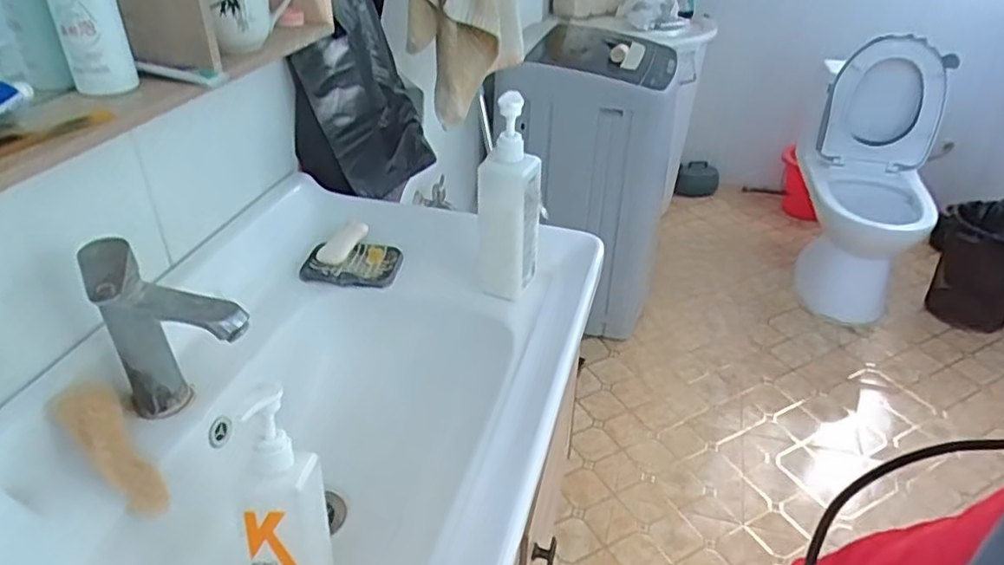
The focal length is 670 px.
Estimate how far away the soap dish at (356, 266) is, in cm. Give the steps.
Opposite edges: (302, 264), (400, 267)
True size ≈ 12.8 cm
Size in the image = √((400 - 302)² + (267 - 264)²) = 98 px
Depth = focal length × true size / size in the image = 670 × 12.8 / 98 = 87.5 cm
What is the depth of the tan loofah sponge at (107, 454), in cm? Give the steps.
Opposite edges: (68, 387), (167, 507)
True size ≈ 14.3 cm
Size in the image = √((167 - 68)² + (507 - 387)²) = 156 px
Depth = focal length × true size / size in the image = 670 × 14.3 / 156 = 61.4 cm
